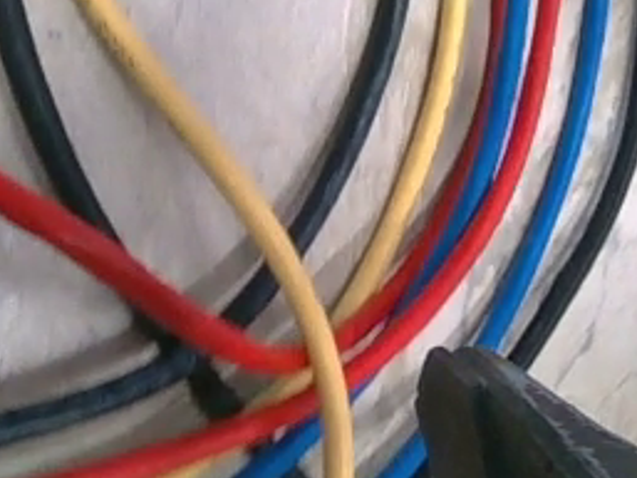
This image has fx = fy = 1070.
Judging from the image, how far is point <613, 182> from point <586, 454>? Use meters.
0.228 m
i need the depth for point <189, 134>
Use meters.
0.203 m
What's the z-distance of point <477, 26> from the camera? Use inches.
10.8 in
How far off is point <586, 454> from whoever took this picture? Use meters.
0.106 m
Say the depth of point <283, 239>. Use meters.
0.206 m
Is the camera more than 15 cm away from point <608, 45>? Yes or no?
yes
